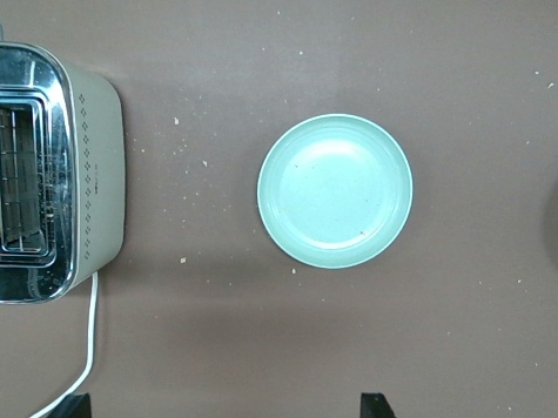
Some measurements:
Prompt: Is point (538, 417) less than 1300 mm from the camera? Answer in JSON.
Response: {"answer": true}

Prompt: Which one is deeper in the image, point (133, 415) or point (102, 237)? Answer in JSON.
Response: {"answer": "point (133, 415)"}

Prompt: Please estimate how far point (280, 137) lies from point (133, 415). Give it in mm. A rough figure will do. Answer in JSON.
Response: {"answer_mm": 450}

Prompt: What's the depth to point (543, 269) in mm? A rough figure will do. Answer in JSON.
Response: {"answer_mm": 639}

